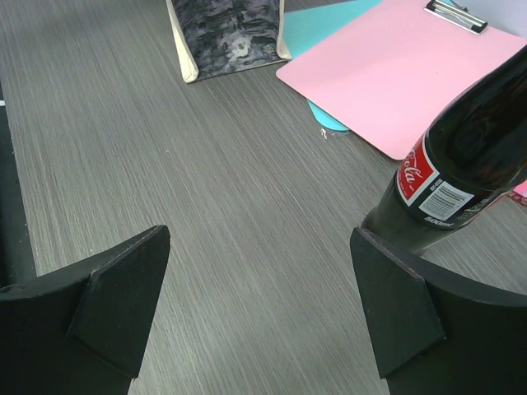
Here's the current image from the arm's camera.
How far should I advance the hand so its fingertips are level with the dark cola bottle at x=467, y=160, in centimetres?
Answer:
4.4 cm
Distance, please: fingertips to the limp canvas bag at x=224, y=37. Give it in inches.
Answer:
14.8 in
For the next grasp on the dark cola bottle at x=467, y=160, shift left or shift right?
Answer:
right
